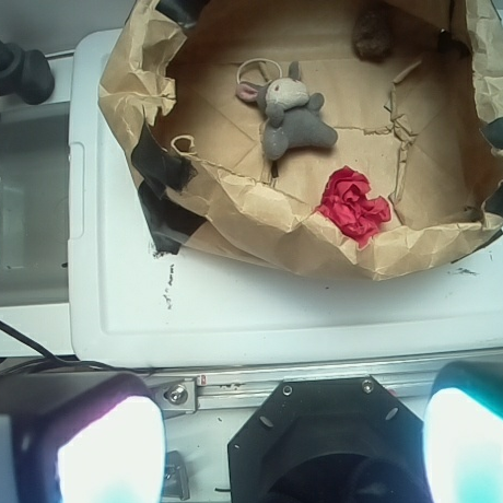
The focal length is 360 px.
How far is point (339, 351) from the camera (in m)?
0.279
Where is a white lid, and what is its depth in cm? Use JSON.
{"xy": [280, 307], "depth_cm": 28.2}
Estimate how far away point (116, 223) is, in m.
0.288
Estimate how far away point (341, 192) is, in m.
0.255
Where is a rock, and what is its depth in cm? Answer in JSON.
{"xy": [372, 31], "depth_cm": 27.7}
